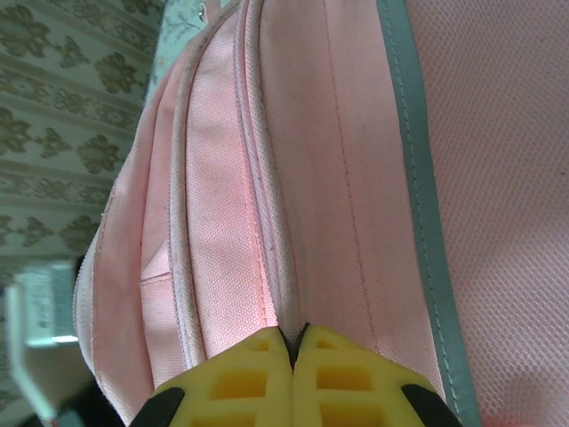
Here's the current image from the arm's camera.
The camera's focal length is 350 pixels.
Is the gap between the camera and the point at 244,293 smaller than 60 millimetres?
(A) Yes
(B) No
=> (B)
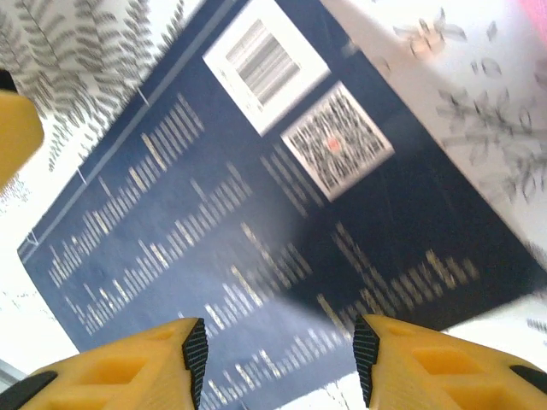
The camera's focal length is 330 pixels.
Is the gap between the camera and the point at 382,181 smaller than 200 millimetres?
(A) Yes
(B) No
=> (A)
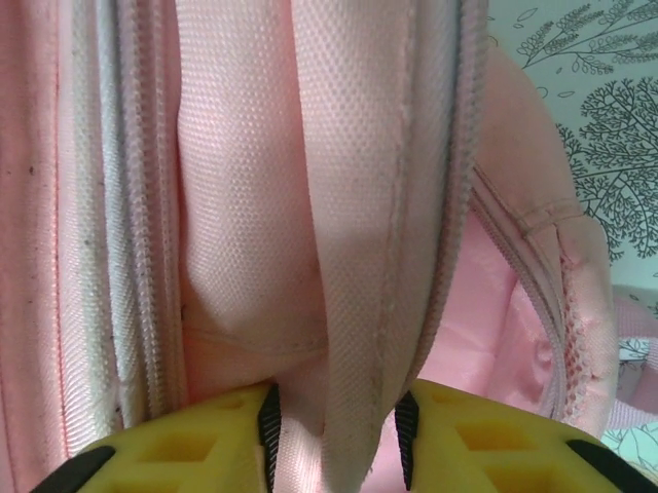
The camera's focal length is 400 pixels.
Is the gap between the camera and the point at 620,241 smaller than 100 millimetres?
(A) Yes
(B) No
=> (B)
